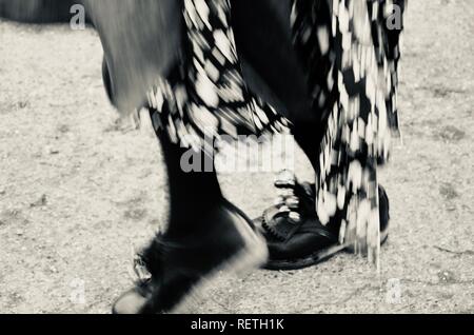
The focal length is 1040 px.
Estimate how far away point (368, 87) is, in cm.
147.2
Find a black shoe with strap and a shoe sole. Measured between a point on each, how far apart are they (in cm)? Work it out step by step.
Black shoe with strap: at (194, 262), depth: about 166.4 cm
Shoe sole: at (316, 256), depth: about 174.1 cm
Difference across the image: about 20.2 cm
Depth difference = 174.1 - 166.4 = 7.7 cm
Total distance = sqrt(difference across the image^2 + depth difference^2) = sqrt(20.2^2 + 7.7^2) = 21.6 cm
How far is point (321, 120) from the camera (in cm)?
154.0
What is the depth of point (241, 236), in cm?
168.4
